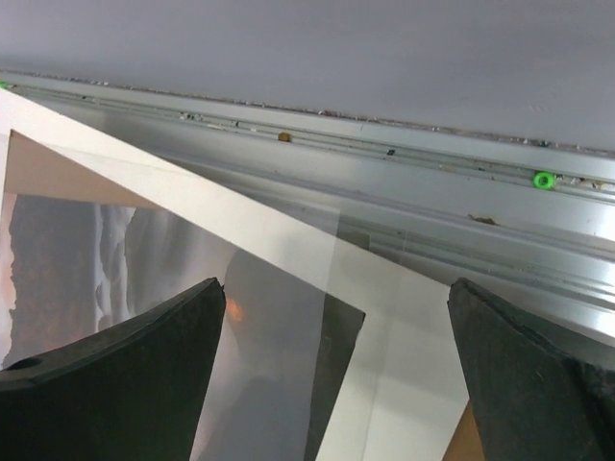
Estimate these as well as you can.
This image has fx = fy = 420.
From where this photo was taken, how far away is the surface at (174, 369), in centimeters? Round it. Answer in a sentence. The range from the camera to the surface at (174, 369) is 11 cm.
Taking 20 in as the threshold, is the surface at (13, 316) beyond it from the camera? no
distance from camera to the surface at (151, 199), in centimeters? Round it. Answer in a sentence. The z-distance from the camera to the surface at (151, 199) is 24 cm.
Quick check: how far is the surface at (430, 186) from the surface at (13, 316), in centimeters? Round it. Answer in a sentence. A string stretched from the surface at (430, 186) to the surface at (13, 316) would measure 33 cm.
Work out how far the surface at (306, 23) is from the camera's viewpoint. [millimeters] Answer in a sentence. In camera coordinates, the surface at (306, 23) has a depth of 243 mm.
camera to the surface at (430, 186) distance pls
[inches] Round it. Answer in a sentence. The surface at (430, 186) lies at roughly 8 in from the camera.
